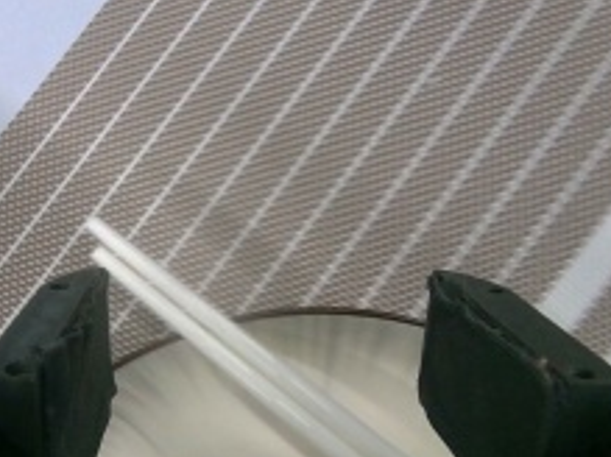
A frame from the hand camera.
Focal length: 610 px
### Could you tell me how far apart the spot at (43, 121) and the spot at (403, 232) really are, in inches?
4.3

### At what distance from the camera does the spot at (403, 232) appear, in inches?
7.0

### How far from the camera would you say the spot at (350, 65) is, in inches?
7.2

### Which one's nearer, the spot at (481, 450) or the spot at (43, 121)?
spot at (481, 450)

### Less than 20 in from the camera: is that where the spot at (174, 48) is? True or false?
true

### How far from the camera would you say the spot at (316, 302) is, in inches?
6.8

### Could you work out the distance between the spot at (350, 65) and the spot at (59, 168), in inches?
3.5

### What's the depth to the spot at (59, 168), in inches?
6.8

